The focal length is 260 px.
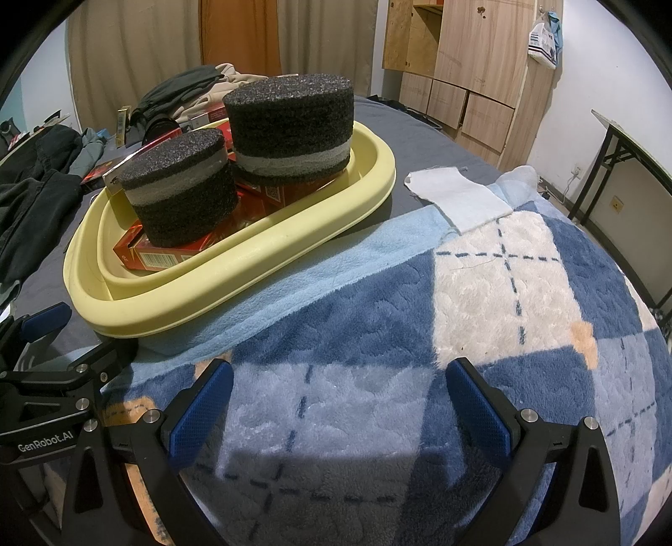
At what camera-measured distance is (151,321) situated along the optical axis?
0.089m

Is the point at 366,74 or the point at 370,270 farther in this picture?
the point at 366,74

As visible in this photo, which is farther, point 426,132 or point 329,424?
point 426,132

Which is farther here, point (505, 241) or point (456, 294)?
point (505, 241)

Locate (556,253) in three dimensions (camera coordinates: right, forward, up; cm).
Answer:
(16.1, 14.0, 2.4)

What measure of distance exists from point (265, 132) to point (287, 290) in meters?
0.075

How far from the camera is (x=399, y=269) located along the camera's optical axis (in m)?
0.136

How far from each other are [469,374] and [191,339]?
0.409ft

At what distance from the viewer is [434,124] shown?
1499 millimetres

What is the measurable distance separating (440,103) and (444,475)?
2114 mm

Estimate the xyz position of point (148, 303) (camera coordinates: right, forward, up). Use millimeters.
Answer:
(-83, 89, -7)

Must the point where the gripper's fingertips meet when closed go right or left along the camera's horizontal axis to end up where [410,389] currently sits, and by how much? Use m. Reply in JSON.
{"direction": "right", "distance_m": 0.029}

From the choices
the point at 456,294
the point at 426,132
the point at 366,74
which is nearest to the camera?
the point at 456,294

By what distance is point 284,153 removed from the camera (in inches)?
4.27

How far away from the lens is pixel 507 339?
10.8 centimetres

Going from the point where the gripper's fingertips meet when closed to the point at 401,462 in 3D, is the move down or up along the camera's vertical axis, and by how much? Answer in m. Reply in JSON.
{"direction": "down", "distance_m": 0.032}

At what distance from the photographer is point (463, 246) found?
14.6cm

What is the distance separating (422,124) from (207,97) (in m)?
0.393

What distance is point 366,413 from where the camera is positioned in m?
0.094

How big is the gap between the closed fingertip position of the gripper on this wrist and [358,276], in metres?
0.042

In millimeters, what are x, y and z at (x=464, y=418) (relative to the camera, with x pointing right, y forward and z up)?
(49, 84, -52)

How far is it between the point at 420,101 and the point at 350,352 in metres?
2.227

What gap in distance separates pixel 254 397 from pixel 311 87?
142mm

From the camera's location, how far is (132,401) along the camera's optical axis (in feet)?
0.296

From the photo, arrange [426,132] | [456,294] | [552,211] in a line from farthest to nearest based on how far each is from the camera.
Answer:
[426,132], [552,211], [456,294]

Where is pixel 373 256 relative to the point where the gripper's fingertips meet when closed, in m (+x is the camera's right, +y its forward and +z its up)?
(0.017, 0.010, 0.052)

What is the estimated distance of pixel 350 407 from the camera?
0.096m
